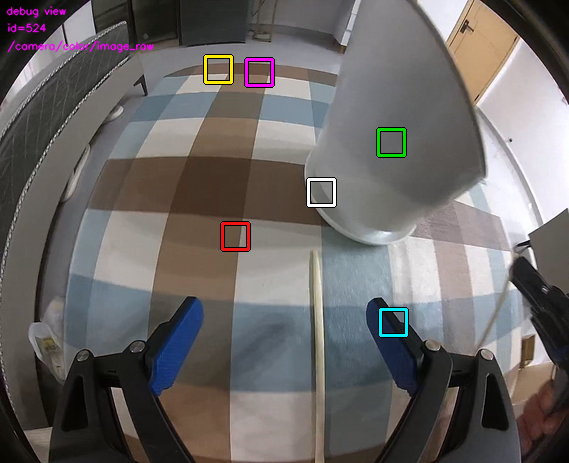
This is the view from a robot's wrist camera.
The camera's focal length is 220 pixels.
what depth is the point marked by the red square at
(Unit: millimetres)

164 millimetres

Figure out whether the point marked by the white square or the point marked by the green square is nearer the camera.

the point marked by the green square

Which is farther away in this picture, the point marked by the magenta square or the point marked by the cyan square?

the point marked by the magenta square

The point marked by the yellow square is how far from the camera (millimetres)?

264 millimetres

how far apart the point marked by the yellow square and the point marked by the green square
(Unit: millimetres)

338 millimetres

